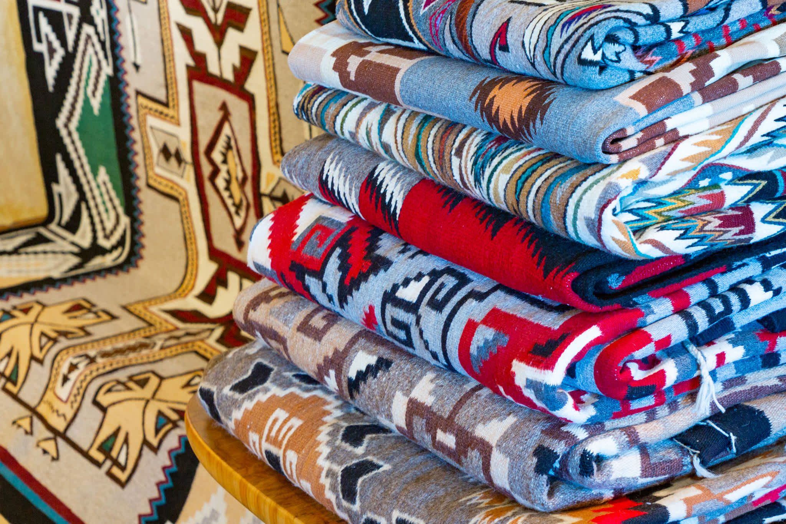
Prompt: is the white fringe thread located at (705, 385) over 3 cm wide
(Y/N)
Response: N

